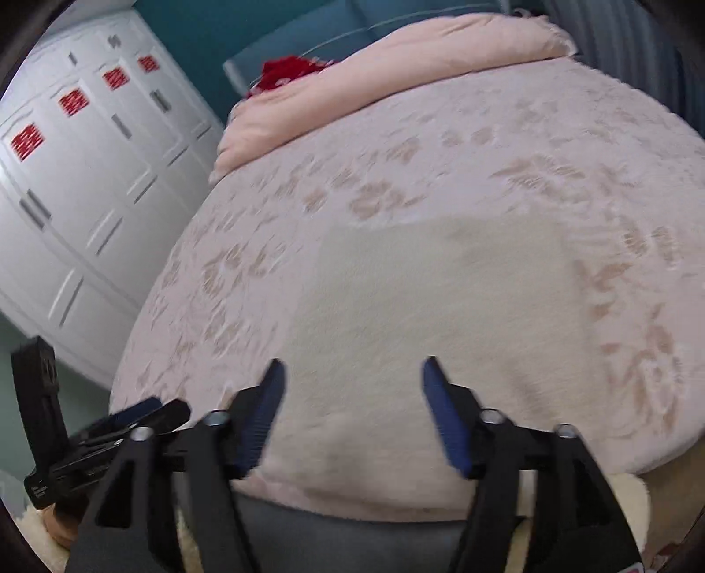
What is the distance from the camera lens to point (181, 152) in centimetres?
144.6

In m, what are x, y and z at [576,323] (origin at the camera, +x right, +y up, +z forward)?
(0.202, -0.024, 0.187)

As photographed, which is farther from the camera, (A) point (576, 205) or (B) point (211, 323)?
(B) point (211, 323)

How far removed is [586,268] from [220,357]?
0.484 metres

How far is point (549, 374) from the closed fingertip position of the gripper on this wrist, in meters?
0.170

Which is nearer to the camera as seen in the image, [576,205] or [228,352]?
[576,205]

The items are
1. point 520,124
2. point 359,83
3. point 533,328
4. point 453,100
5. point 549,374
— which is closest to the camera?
point 549,374

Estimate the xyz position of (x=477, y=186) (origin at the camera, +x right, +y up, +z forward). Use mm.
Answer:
(179, 160, 347)

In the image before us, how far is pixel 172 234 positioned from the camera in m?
1.375

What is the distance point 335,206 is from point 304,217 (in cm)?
6.4

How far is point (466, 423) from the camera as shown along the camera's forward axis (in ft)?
0.242

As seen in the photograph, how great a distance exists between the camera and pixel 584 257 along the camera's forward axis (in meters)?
0.214

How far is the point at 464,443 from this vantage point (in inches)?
2.66

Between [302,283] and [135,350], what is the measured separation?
0.534m

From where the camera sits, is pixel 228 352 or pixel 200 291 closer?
pixel 228 352

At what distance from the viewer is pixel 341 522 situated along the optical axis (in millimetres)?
200

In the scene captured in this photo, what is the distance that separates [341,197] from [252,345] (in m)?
0.299

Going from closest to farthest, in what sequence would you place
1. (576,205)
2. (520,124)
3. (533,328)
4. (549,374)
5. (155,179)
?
1. (549,374)
2. (533,328)
3. (576,205)
4. (520,124)
5. (155,179)

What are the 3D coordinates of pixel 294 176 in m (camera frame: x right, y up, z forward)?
(-0.152, 0.305, 0.643)

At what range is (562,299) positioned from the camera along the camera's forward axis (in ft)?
0.675

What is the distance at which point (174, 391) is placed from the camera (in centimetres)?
36.8

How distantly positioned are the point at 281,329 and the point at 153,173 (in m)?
1.668

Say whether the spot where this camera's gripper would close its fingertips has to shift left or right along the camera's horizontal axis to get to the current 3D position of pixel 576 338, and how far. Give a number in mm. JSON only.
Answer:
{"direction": "right", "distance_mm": 195}

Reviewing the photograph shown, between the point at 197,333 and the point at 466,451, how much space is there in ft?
1.576

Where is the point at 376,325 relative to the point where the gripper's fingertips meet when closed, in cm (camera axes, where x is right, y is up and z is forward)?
(2.2, 0.7, 14.8)

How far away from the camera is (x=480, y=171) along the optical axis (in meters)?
0.364

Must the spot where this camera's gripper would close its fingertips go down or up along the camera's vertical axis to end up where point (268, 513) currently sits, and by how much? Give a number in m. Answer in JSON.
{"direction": "down", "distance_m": 0.217}
